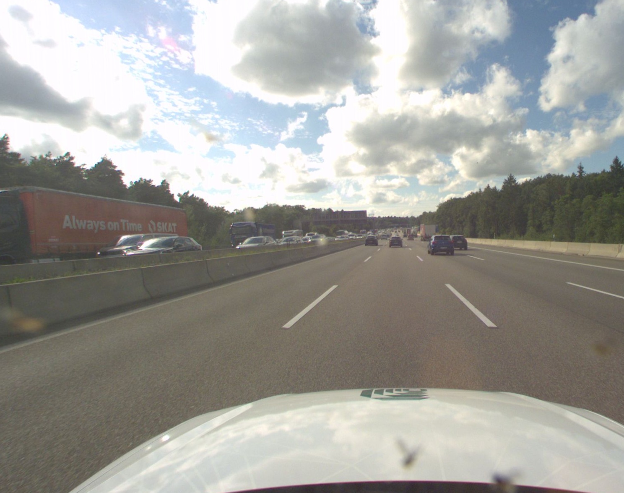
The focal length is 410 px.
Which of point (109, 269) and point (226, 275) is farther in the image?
point (226, 275)

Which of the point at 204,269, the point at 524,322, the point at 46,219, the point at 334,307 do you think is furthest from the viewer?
the point at 46,219

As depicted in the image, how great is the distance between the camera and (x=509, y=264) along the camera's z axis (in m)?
18.8

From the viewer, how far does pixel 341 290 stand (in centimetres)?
1158

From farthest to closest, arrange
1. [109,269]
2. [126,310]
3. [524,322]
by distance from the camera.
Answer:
[109,269] > [126,310] > [524,322]

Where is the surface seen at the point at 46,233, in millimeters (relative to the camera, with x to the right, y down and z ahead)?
(-12053, -648, 21828)

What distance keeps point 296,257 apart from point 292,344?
2016 cm

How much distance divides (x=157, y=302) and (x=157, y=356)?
5.29 metres

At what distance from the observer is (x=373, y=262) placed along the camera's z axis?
23228 millimetres

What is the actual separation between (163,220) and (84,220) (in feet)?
24.1

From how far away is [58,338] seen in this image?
728cm

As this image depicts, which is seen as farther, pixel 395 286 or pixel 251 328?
pixel 395 286

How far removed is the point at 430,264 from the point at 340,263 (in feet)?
17.9

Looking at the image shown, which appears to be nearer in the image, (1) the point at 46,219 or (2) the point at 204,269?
(2) the point at 204,269

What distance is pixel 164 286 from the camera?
1208 cm

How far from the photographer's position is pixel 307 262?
982 inches

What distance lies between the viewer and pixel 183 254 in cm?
1592

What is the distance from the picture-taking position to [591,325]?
594 cm

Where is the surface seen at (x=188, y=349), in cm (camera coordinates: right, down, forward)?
(-166, 143, 625)

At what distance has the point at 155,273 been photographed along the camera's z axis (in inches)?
466

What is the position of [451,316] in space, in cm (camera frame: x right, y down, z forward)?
(269, 131, 740)

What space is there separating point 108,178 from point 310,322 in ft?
272

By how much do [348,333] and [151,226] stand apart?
26.2 m
